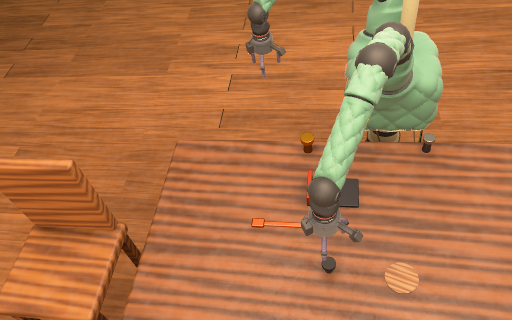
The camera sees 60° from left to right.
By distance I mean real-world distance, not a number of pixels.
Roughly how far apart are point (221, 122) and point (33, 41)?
83.63 inches

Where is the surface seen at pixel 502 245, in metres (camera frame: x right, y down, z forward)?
(0.773, 0.268, 1.378)

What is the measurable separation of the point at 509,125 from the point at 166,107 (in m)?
2.208

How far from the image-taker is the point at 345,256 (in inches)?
56.05

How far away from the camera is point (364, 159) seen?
1.657 meters

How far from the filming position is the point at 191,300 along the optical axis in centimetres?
139.8

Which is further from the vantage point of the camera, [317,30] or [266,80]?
[317,30]

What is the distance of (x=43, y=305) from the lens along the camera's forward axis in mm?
1750

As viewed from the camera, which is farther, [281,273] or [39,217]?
[39,217]

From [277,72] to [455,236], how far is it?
204.5cm

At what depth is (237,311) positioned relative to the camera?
1357 millimetres

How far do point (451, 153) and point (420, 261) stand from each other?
467 millimetres

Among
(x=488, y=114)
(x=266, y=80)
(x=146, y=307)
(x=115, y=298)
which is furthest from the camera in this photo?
(x=266, y=80)

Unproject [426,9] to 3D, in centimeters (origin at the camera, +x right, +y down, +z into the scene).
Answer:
(133.1, -117.5, 343.4)

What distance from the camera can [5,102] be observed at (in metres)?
3.393

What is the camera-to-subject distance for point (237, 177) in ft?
5.519

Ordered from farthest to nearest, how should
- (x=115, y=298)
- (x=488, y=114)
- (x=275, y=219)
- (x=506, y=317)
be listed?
(x=488, y=114)
(x=115, y=298)
(x=275, y=219)
(x=506, y=317)

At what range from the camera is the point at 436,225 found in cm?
145.0

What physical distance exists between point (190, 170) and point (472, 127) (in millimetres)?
1825

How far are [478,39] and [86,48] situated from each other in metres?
3.071

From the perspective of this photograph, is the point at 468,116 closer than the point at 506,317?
No

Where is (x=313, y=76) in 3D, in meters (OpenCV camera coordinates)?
(0.408, -0.592, 3.119)

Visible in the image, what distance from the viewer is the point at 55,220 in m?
1.916
